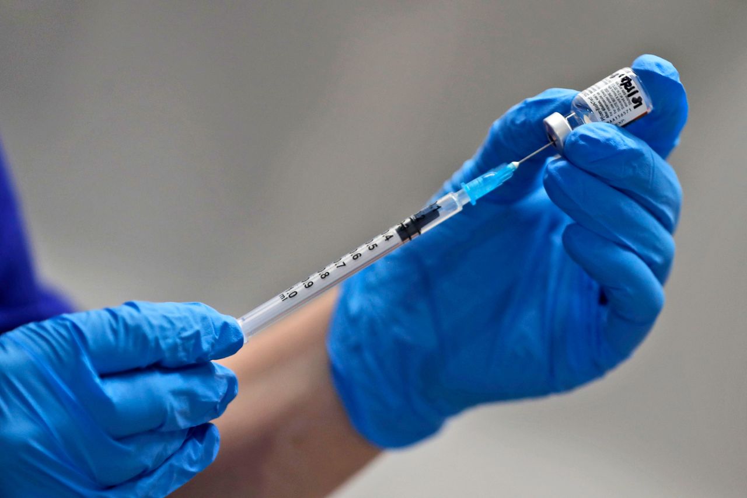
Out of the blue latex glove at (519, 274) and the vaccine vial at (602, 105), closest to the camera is the vaccine vial.
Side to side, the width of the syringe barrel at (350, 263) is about 0.6 centimetres.
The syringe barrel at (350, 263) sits 29.0 centimetres from the camera.
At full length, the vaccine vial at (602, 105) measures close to 3.1 centimetres.
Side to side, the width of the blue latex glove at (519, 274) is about 8.3 centimetres.
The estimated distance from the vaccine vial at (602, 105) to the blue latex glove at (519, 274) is 7.5 centimetres.
